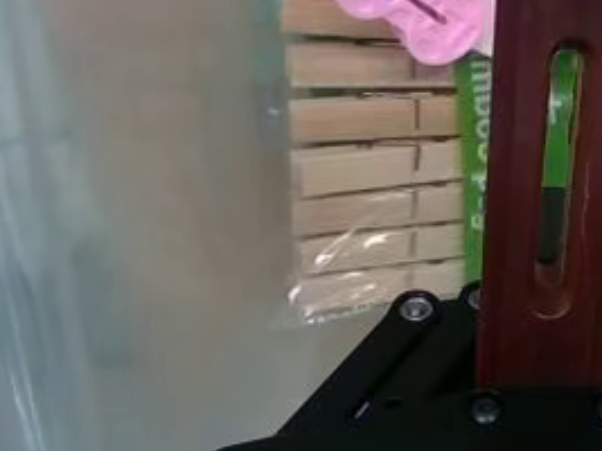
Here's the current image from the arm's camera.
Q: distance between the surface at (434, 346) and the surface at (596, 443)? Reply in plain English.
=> ~3.5 centimeters
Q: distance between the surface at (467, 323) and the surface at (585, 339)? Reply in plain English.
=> ~2.0 centimeters
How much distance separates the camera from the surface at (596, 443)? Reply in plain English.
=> It's 11.7 centimeters away.
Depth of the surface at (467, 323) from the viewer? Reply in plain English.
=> I'd say 14.7 centimeters.
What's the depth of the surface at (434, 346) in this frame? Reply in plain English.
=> Approximately 14.5 centimeters.
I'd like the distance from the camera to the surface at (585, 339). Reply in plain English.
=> It's 13.4 centimeters away.
